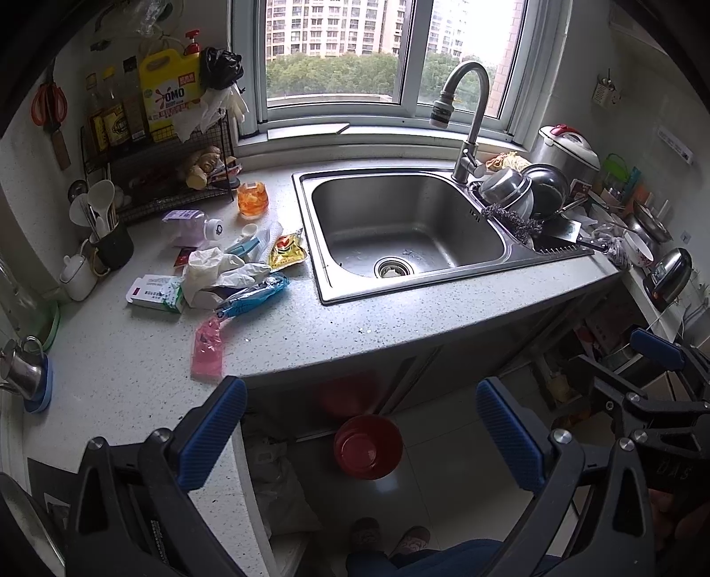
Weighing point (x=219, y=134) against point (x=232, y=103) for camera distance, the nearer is point (x=232, y=103).
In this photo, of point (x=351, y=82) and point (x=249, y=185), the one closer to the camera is point (x=249, y=185).
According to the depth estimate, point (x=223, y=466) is 22.7cm from the camera.
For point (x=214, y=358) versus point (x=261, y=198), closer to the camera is point (x=214, y=358).
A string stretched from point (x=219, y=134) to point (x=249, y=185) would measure 20.0cm.
